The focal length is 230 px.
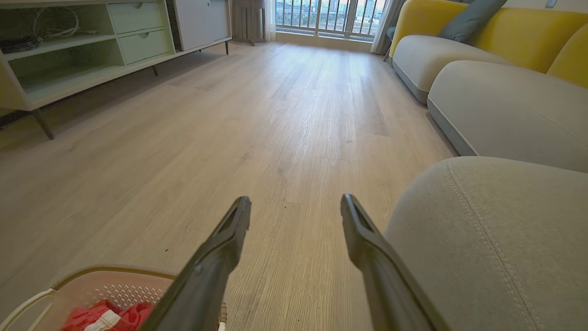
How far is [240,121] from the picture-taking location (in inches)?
48.48

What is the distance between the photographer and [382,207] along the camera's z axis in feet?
2.544

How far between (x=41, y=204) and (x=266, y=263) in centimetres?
74.0

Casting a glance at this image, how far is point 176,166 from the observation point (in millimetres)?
881

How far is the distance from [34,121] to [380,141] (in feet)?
5.799

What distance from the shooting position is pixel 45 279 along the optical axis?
50.9 centimetres

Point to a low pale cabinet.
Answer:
[69,50]

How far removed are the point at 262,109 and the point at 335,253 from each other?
1.012 metres

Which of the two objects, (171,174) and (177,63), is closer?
(171,174)

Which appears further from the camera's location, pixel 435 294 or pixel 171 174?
pixel 171 174

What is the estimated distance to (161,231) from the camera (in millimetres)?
640

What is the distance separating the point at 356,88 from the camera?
1.856 meters

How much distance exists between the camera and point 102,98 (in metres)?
1.382

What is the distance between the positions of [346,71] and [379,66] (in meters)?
0.589

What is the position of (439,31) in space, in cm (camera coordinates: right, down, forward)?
(153.0, -140.9, 232.4)

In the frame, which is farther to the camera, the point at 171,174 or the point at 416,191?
the point at 171,174

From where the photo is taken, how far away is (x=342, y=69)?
2360 millimetres

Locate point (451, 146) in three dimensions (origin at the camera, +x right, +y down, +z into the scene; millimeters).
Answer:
(816, -102, 1162)

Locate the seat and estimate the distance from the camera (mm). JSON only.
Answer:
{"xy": [496, 239], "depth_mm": 250}
